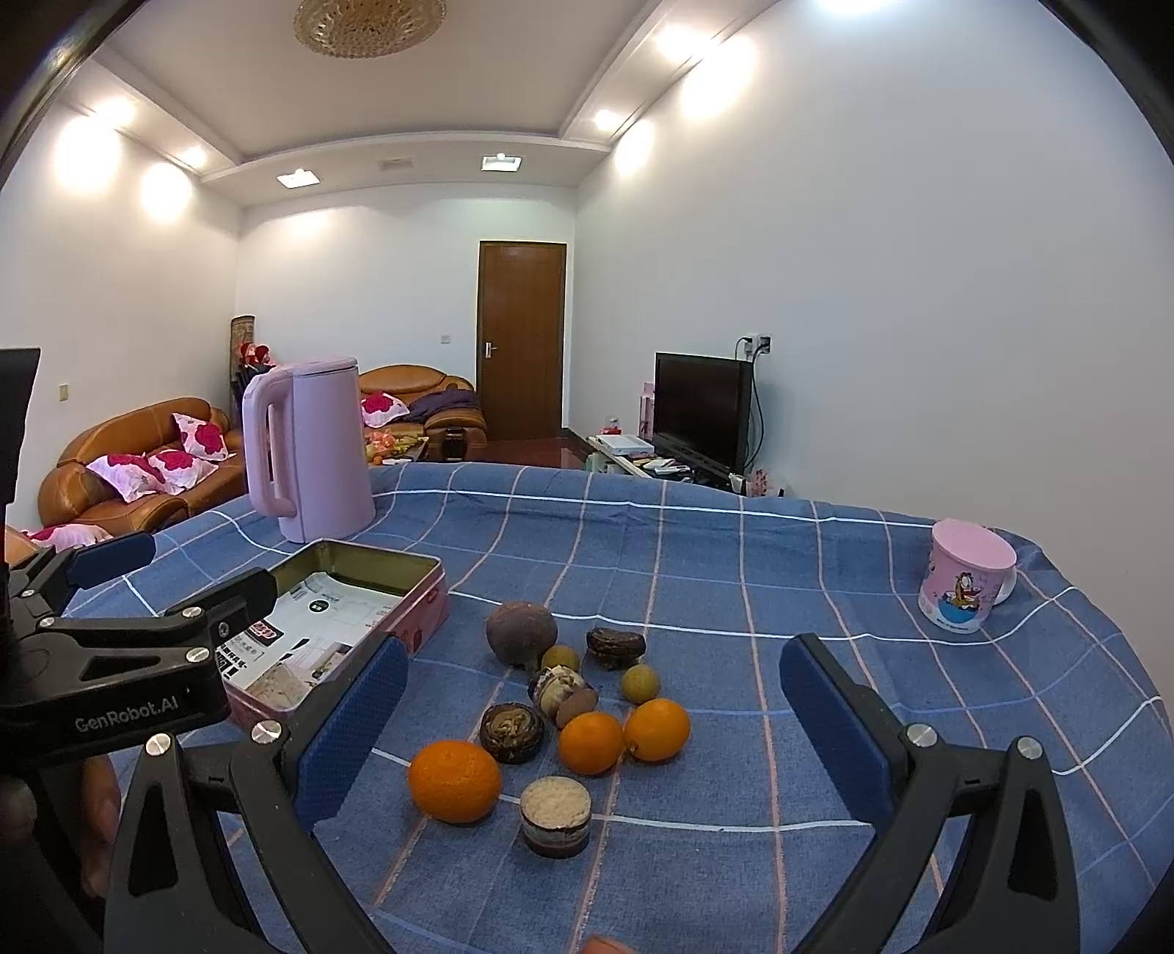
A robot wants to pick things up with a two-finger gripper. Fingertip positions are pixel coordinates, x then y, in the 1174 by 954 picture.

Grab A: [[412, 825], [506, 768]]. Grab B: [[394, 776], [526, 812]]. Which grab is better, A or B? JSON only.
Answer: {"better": "A", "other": "blocked"}

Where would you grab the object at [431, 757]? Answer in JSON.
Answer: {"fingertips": [[394, 804], [521, 777]]}

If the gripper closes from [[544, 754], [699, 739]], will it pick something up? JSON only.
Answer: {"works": true}

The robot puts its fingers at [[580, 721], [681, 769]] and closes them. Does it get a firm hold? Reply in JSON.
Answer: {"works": false, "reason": "blocked"}

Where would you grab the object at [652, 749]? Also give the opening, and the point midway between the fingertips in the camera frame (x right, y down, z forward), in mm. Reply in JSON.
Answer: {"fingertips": [[547, 762], [692, 728]], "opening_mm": 88, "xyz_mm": [18, 136, 228]}

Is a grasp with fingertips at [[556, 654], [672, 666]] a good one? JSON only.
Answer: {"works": false, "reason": "blocked"}

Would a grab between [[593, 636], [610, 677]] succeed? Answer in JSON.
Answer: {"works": true}

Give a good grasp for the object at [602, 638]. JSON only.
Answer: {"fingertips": [[577, 652], [653, 660]]}

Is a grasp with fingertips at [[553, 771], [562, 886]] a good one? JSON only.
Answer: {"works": true}

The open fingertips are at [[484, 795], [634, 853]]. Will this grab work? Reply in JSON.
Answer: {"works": false, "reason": "blocked"}

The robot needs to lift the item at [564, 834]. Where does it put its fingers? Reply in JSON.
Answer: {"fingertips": [[501, 825], [610, 823]]}

